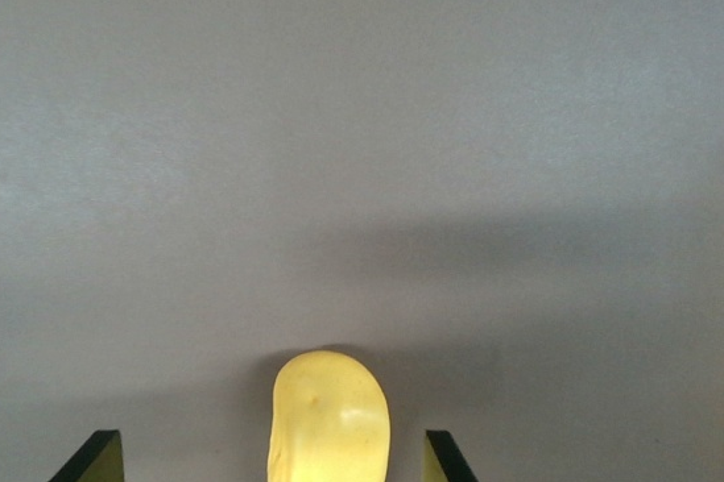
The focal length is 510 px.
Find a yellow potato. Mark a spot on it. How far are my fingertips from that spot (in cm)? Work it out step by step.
Where the fingertips would meet: pixel (273, 464), depth ~ 16.4 cm
Yellow potato: pixel (330, 436), depth ~ 22.9 cm
Ahead = object depth - fingertip depth = 22.9 - 16.4 = 6.5 cm
Right of the fingertips ~ 2.1 cm
Down from the fingertips ~ 1.2 cm
Total distance = sqrt(ahead**2 + right**2 + down**2) = sqrt(6.5**2 + 2.1**2 + 1.2**2) = 6.9 cm
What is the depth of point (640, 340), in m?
0.27
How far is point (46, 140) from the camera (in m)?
0.26
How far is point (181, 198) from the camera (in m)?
0.26
